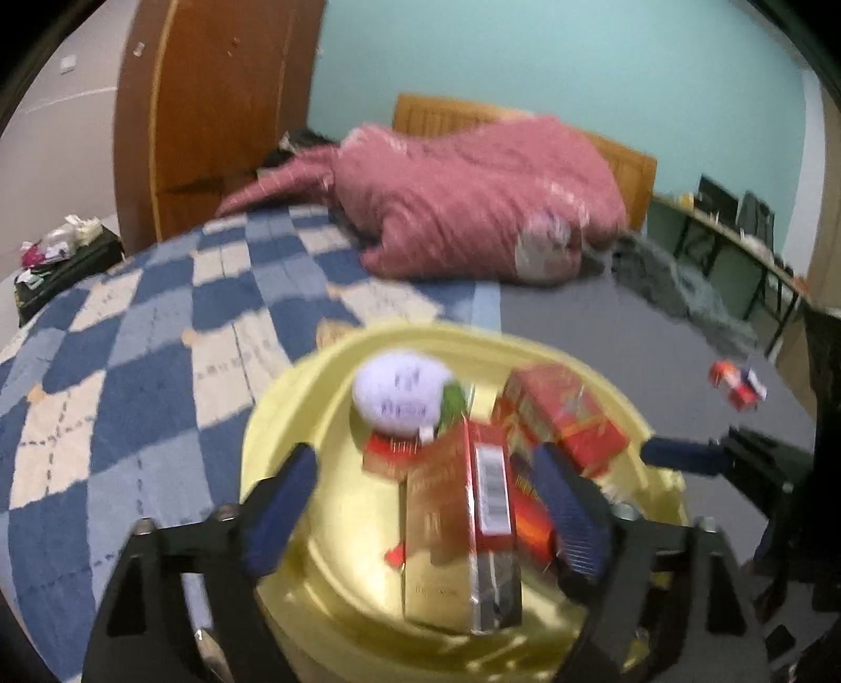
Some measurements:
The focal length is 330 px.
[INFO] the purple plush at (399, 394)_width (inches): 2
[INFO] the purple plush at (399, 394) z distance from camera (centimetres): 17
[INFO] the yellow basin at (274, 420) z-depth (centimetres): 15
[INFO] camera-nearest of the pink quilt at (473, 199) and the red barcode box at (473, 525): red barcode box
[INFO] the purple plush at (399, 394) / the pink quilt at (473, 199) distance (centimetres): 31
